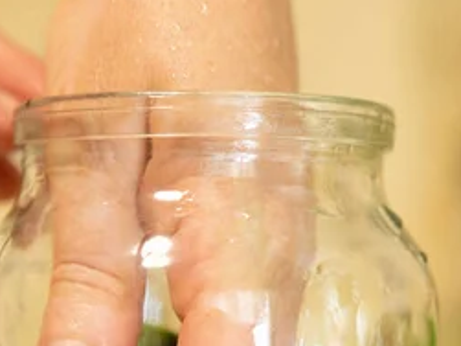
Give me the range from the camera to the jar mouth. 50.2 cm.
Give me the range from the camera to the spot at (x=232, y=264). 49.9 cm.
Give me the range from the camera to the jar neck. 51.7 cm.
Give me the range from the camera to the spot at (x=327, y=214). 52.7 cm.
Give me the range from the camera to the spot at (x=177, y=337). 49.9 cm.
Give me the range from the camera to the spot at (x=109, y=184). 51.2 cm.
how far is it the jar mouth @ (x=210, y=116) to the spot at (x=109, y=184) 2.8 cm.
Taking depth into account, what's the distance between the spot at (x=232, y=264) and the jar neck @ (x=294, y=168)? 3.3 cm.
